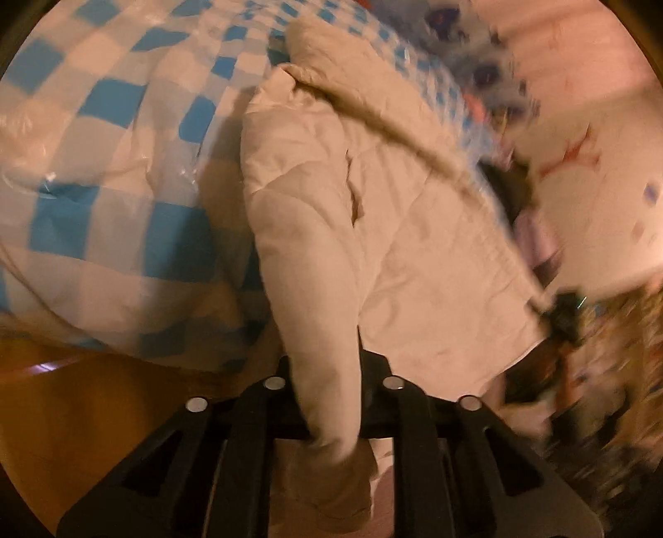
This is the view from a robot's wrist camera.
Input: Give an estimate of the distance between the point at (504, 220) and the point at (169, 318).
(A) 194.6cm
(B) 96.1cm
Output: (B) 96.1cm
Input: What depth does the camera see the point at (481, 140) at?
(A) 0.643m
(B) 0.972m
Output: (B) 0.972m
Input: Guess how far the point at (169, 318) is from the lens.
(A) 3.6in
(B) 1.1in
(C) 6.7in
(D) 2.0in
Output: (C) 6.7in
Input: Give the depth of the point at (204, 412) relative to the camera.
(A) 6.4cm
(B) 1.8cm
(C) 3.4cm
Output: (A) 6.4cm
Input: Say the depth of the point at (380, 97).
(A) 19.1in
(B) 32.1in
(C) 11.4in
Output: (C) 11.4in
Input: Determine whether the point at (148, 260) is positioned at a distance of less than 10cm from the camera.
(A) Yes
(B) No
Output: (B) No
